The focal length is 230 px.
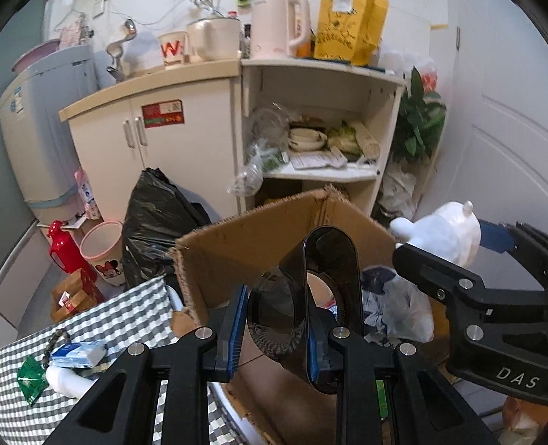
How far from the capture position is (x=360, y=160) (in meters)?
0.73

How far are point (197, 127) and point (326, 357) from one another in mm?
666

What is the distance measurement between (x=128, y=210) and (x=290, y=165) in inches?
23.20

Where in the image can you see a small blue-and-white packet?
(80, 354)

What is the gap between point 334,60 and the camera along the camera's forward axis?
0.49 m

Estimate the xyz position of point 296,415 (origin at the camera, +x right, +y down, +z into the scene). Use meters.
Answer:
(0.029, 0.232, 0.197)

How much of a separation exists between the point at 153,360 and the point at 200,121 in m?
0.65

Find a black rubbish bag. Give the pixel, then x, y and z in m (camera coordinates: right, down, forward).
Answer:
(151, 224), at (-0.397, 0.003, 0.660)

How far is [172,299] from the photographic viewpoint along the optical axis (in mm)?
271

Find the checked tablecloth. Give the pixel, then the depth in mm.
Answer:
[133, 312], 251 mm

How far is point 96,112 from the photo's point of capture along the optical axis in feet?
1.74

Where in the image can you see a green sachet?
(32, 378)

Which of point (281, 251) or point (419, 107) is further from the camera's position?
point (419, 107)

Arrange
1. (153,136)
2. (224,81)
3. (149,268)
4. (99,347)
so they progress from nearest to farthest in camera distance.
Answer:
(99,347), (224,81), (153,136), (149,268)

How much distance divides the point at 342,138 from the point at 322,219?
59.1 centimetres

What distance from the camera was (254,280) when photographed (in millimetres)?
333

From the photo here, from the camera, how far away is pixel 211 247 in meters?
0.25

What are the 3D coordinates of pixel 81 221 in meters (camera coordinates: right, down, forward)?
(-0.893, -0.019, 0.769)

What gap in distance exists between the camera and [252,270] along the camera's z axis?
0.32 m

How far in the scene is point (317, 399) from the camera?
21.3cm
